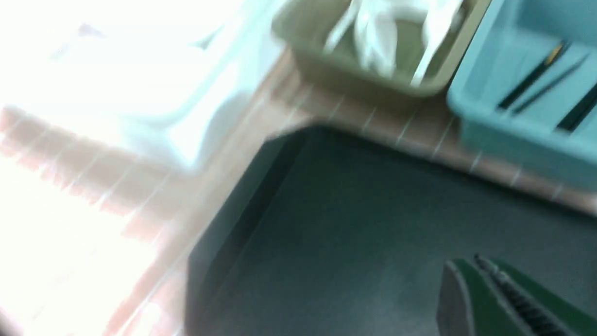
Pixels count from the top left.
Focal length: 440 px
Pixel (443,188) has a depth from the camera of 539 mm.
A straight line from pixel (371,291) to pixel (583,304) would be 218 mm long.
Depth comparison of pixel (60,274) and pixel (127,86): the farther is pixel (127,86).
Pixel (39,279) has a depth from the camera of 487 mm.
